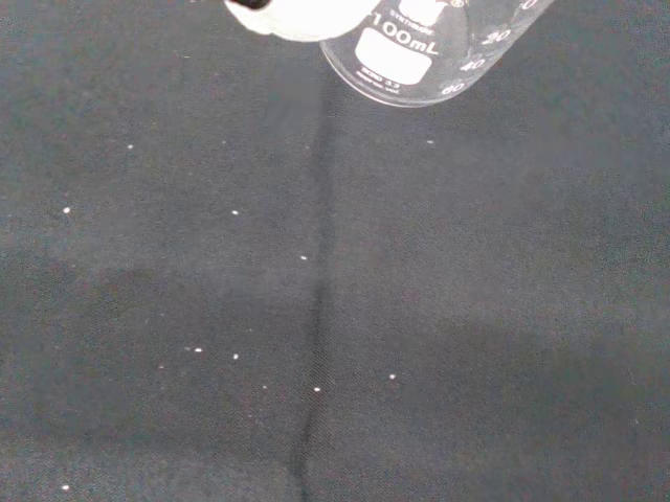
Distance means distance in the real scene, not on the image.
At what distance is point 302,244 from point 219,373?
5.7cm

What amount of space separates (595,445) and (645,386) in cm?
3.2

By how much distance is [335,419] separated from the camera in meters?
0.22

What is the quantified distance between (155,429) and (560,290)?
0.519 ft

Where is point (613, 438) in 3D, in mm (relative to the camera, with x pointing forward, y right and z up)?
(232, 99, -67)

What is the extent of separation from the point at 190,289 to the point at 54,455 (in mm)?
67

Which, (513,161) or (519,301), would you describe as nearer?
(519,301)

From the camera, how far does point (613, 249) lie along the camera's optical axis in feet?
0.86

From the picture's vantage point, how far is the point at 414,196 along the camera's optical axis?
25.8 centimetres

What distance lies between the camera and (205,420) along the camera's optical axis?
21.2 centimetres

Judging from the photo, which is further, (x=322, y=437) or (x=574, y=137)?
(x=574, y=137)

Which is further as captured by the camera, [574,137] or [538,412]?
[574,137]

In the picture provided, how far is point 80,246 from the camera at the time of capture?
0.23 m

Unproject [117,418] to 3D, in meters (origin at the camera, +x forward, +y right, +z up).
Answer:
(0.208, -0.071, -0.054)

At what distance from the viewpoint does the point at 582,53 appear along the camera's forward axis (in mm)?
302

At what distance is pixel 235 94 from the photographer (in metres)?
0.26

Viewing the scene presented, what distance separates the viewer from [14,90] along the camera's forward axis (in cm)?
24.8

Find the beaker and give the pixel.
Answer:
[436, 53]
